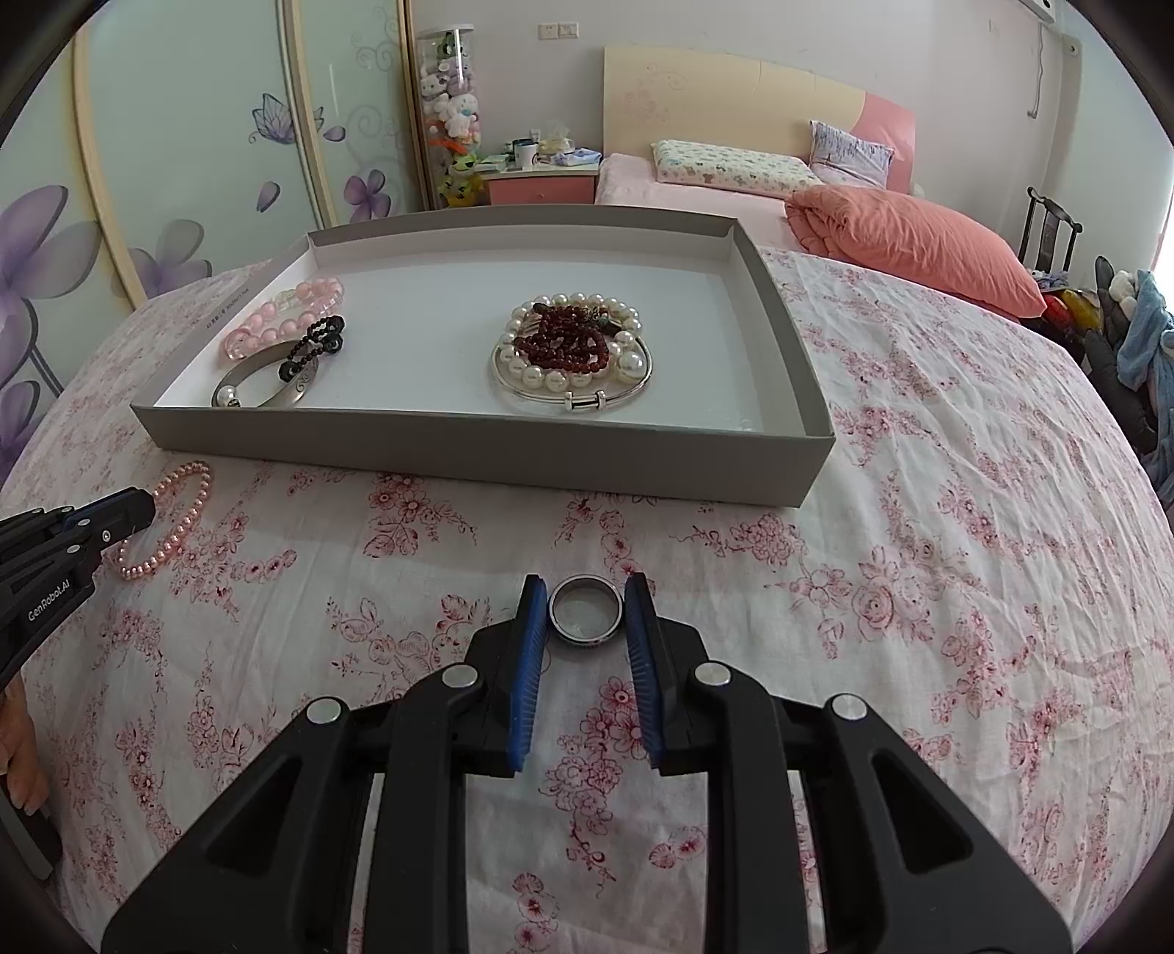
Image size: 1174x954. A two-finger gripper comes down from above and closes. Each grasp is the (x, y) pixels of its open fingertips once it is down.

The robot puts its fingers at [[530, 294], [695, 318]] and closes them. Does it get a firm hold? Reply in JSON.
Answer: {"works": false, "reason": "slips"}

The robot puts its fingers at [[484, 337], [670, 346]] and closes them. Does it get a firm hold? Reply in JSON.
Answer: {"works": true}

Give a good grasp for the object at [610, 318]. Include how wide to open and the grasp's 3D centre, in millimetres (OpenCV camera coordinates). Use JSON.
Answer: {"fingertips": [[495, 329], [677, 368]], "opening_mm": 90, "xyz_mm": [-3, -59, 200]}

